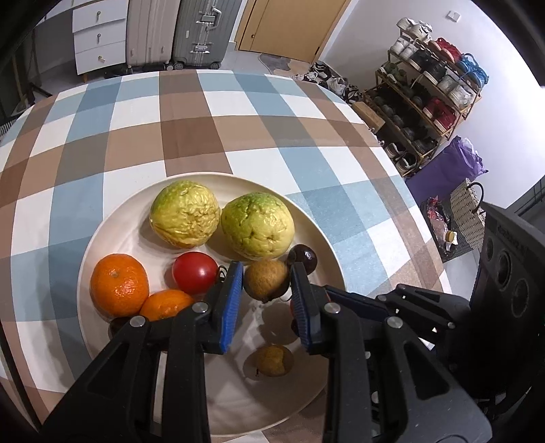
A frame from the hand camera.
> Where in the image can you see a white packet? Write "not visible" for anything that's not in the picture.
not visible
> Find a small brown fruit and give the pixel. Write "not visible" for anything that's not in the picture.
266,279
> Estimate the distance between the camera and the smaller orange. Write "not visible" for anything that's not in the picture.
99 mm
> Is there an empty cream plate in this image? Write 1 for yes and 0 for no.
0
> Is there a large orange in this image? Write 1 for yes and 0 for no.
1
